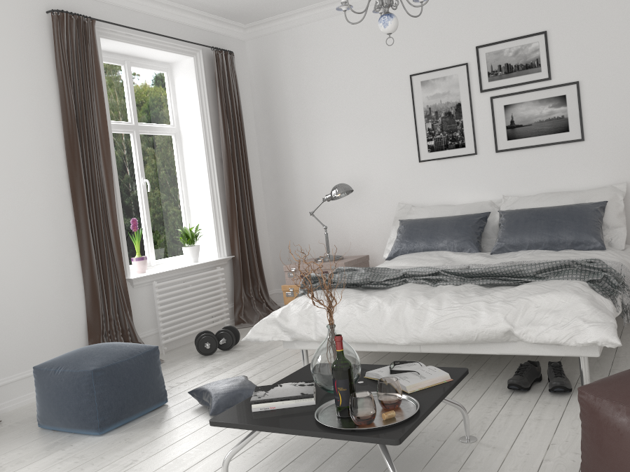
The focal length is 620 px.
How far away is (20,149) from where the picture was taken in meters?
4.26

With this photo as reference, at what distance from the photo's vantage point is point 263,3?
5859 millimetres

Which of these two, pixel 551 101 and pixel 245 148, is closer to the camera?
pixel 551 101

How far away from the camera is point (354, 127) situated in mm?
6060

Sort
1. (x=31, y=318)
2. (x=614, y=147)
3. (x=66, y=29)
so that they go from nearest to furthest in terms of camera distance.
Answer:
(x=31, y=318) → (x=66, y=29) → (x=614, y=147)

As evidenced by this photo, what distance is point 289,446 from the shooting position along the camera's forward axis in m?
2.91

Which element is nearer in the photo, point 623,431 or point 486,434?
point 623,431

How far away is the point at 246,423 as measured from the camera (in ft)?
7.80

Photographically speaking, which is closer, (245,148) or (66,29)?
(66,29)

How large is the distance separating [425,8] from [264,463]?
4.34 meters

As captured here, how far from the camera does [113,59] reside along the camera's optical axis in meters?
5.45

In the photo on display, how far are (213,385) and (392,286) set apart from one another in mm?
1267

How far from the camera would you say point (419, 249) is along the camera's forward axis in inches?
202

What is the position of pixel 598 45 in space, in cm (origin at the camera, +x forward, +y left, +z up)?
(491, -226, 152)

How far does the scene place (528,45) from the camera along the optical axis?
5.17m

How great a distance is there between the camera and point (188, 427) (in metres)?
3.34

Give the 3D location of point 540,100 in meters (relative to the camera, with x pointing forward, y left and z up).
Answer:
(5.16, -1.89, 1.14)

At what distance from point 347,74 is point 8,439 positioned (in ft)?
13.9

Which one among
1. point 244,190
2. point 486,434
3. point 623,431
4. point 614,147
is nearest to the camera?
point 623,431

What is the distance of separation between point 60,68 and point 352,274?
258 cm

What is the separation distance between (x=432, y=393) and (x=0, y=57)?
3.59 meters

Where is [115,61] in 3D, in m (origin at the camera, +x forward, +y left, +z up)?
(5.47, 1.76, 1.54)

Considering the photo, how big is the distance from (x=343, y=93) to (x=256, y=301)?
7.31 ft
